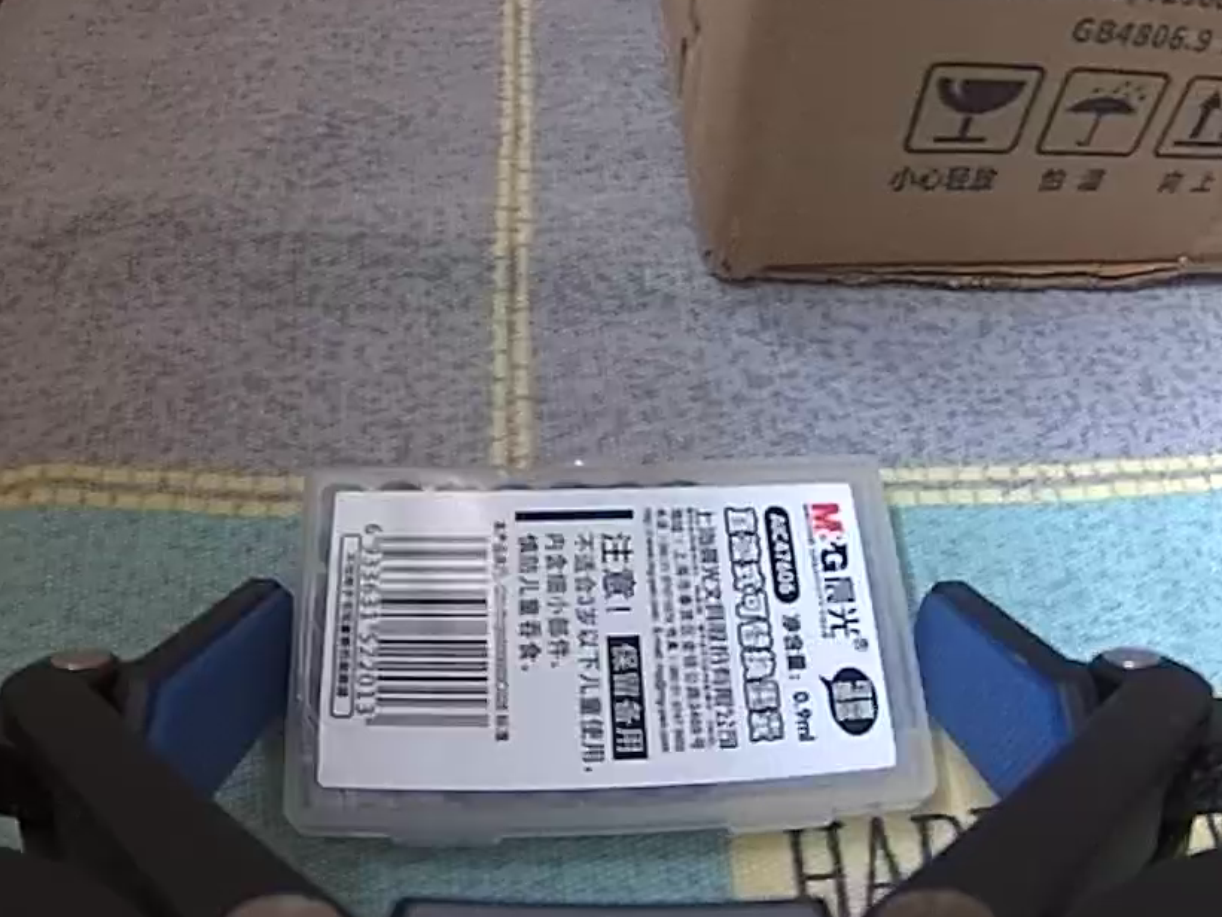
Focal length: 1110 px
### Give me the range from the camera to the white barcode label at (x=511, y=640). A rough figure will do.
0.14 metres

